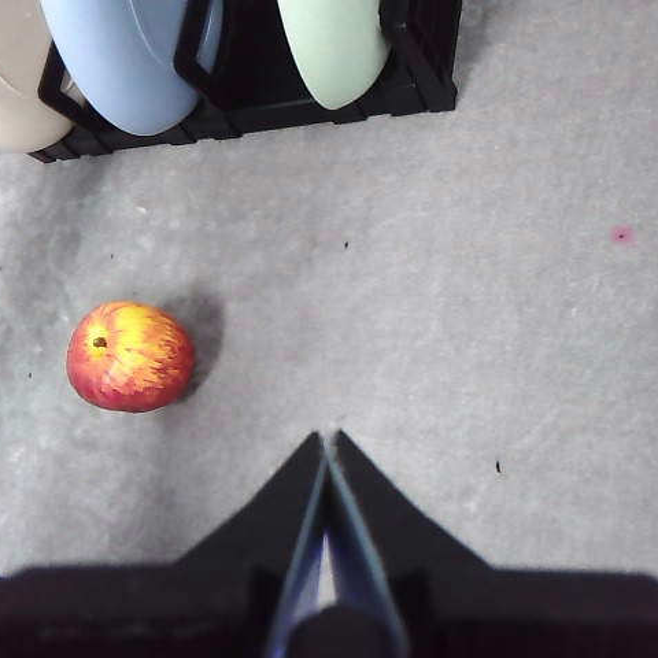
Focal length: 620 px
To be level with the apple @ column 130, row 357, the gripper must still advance 0.233 meters.
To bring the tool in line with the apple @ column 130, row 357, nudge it left.
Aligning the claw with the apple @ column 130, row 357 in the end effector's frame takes 0.122 meters left and 0.083 meters down.
